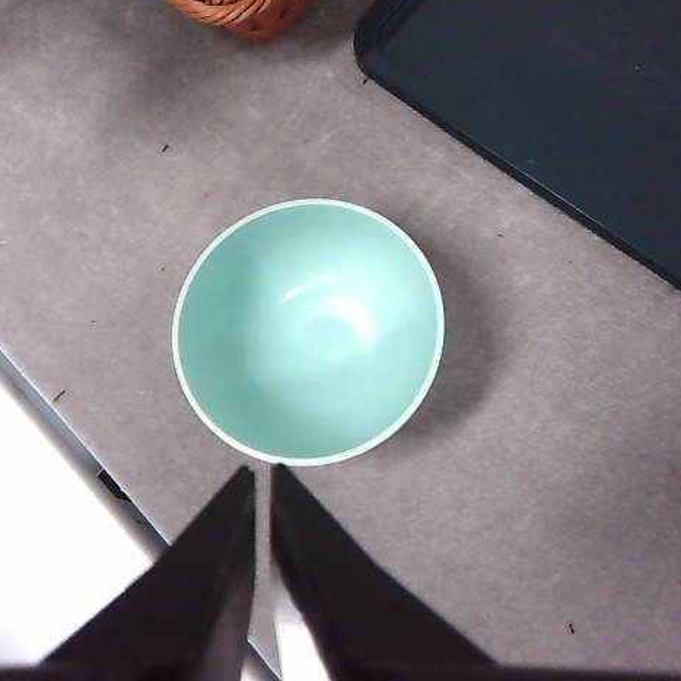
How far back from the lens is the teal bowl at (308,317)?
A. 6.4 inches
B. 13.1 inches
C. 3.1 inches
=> B. 13.1 inches
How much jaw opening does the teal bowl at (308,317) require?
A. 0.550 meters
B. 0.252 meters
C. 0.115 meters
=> C. 0.115 meters
